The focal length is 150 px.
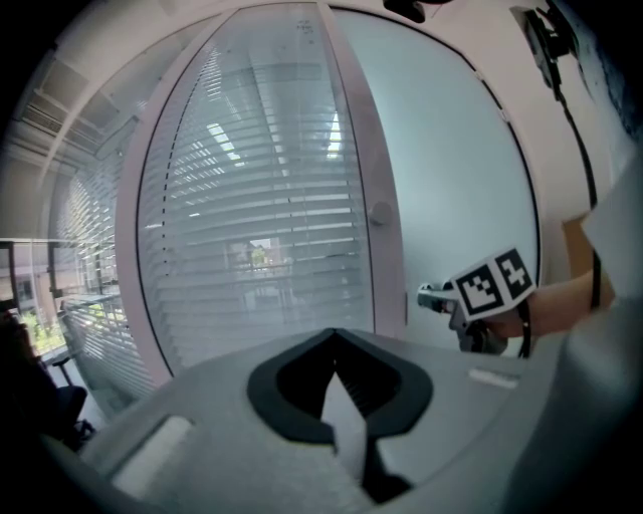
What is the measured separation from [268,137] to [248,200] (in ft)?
0.334

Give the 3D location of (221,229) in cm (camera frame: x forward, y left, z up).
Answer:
(18.0, 14.2, 3.4)

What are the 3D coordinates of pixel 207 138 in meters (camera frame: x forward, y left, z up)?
(0.167, 0.190, 0.185)

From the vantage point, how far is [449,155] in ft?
0.781

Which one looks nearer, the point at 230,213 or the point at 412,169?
the point at 230,213

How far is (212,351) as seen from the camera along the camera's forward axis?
181 mm

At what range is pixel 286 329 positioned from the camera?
19.5cm

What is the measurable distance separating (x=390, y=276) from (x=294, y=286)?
0.430 ft

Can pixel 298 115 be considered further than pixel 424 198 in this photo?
No

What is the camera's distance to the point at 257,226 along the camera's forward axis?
0.186 meters

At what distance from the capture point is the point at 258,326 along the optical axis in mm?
191

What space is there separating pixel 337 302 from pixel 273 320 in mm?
92

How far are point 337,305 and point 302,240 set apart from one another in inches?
3.95

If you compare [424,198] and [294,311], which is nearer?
[294,311]

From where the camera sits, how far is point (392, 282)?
200 millimetres

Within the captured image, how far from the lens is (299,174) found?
190 mm

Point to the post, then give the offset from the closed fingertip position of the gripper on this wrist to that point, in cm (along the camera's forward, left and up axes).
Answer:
(380, 213), offset (8.5, -6.5, 10.9)

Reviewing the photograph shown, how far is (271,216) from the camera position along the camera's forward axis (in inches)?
7.40
